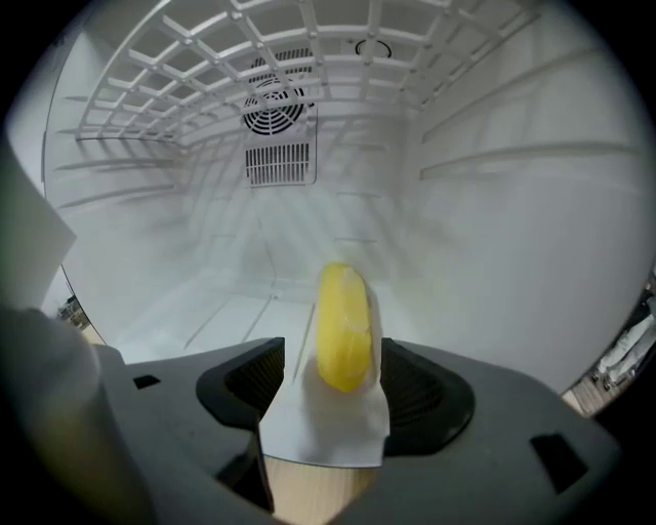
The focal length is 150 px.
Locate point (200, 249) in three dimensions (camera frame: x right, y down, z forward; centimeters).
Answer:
(-22.6, -2.3, 22.9)

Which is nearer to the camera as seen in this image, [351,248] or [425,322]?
[425,322]

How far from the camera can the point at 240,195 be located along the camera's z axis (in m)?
0.190

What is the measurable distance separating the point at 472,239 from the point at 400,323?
4.74 inches

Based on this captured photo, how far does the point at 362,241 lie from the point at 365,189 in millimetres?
67

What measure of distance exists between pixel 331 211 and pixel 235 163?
150 mm

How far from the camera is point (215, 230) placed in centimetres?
21.3

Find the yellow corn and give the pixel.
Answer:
(342, 326)

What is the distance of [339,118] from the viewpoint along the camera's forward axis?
0.464 ft

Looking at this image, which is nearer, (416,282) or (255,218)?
(416,282)

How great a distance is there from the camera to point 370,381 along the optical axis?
0.376ft

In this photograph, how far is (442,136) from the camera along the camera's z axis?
0.307 ft

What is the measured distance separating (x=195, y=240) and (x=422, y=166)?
0.351m

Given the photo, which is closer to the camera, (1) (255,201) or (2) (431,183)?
(2) (431,183)

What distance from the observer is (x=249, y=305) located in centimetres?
19.8

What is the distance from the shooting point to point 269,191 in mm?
186

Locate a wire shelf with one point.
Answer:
(255, 63)

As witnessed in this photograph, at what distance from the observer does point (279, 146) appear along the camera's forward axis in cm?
16.0

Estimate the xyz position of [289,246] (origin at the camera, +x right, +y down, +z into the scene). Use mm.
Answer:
(-55, -23, 216)
